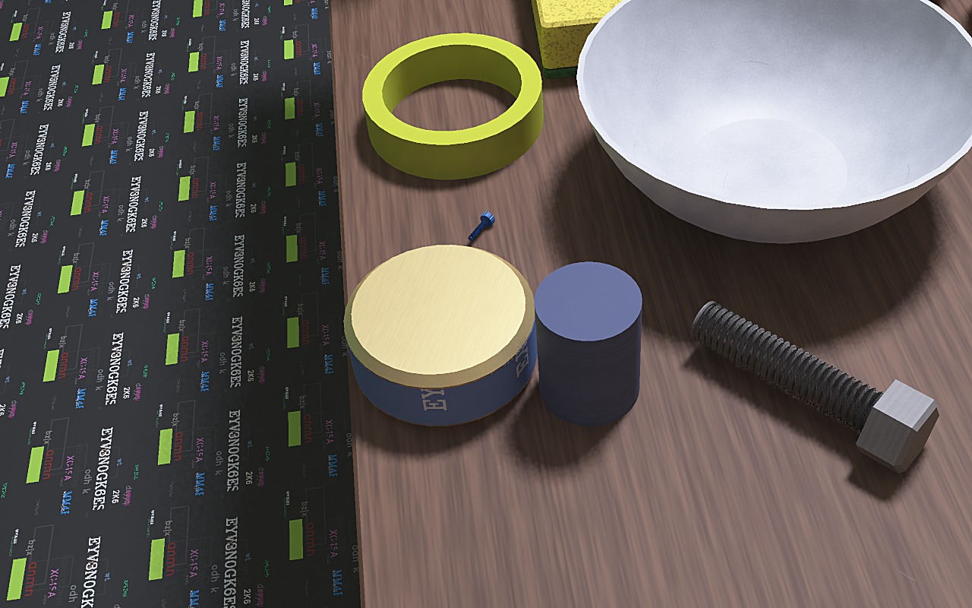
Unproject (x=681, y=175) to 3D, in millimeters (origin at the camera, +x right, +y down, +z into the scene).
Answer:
(100, -66, 631)

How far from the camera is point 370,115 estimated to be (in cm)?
65.2

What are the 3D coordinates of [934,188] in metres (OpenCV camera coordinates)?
(0.226, -0.058, 0.618)

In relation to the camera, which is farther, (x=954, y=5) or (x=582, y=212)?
(x=954, y=5)

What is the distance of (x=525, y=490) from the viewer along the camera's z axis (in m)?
0.514

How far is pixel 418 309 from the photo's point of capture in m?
0.540

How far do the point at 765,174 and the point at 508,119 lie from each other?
135 millimetres

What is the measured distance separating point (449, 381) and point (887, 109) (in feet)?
0.932

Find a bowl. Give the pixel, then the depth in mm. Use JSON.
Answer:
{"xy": [780, 109], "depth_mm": 660}

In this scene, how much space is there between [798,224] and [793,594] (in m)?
0.159

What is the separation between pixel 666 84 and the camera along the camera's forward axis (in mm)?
655

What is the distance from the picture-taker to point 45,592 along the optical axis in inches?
52.15

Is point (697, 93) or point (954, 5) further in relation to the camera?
point (954, 5)

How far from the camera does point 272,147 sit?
5.925ft

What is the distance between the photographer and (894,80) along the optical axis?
633mm

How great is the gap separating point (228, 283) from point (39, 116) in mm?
517

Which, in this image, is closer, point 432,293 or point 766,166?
point 432,293

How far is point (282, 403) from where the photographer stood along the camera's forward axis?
1477 millimetres
